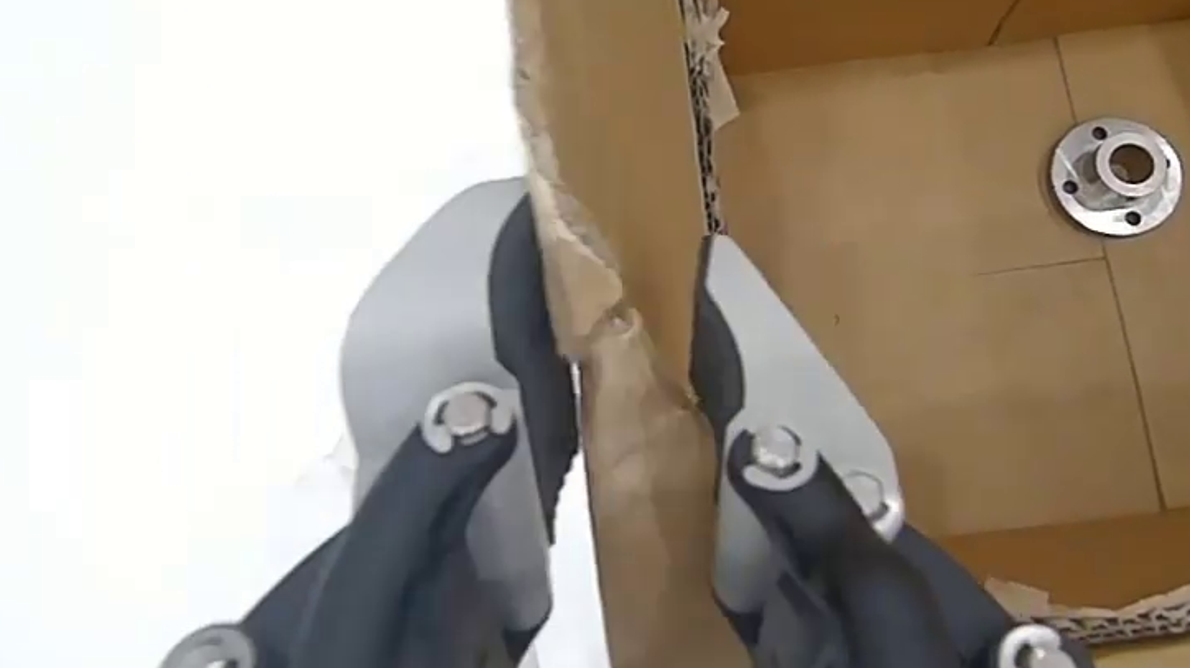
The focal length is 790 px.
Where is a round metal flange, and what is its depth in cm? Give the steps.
Position in the image: (1110, 175)
Endpoints: (1047, 179), (1184, 179)
Span in the image = 1184 − 1047 = 137 px
Actual span ≈ 5.8 cm
Distance = focal length × actual span / span in the image = 790 × 5.8 / 137 = 33.4 cm
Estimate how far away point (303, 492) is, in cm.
35.1
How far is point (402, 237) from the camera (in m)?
0.376
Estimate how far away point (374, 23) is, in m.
0.405
